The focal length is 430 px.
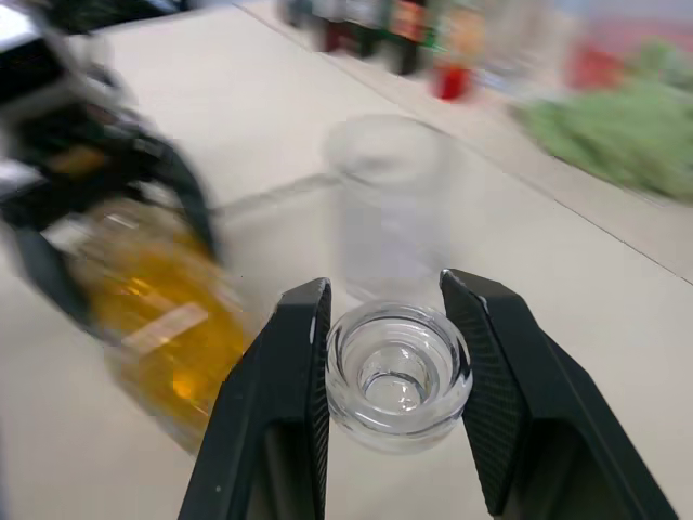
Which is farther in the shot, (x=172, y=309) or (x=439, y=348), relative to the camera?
(x=172, y=309)

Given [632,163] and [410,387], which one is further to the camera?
[632,163]

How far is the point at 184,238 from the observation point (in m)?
0.185

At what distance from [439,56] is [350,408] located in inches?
17.18

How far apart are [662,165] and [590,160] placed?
0.052 metres

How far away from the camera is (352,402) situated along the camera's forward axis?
77 millimetres

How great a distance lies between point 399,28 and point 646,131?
0.265 metres

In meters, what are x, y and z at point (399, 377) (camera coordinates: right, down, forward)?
(0.011, 0.025, 0.088)

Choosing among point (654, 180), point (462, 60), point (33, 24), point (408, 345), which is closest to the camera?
point (408, 345)

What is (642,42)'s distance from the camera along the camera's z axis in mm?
376

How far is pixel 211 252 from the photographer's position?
0.611 ft

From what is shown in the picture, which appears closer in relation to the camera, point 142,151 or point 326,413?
point 326,413

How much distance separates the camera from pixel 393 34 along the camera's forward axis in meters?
0.464

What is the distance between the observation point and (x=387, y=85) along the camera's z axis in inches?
18.90

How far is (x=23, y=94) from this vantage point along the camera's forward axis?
17.0cm

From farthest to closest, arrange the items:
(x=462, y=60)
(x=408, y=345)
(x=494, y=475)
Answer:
(x=462, y=60) → (x=408, y=345) → (x=494, y=475)

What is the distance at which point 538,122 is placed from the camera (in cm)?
39.9

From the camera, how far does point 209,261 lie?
182 mm

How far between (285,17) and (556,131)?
0.397 m

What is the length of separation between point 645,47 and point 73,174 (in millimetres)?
452

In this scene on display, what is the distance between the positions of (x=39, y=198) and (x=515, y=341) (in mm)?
190

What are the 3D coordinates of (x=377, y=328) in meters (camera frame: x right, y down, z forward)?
(0.007, 0.016, 0.093)

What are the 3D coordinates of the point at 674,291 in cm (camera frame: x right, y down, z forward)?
(21.8, 2.5, 28.1)
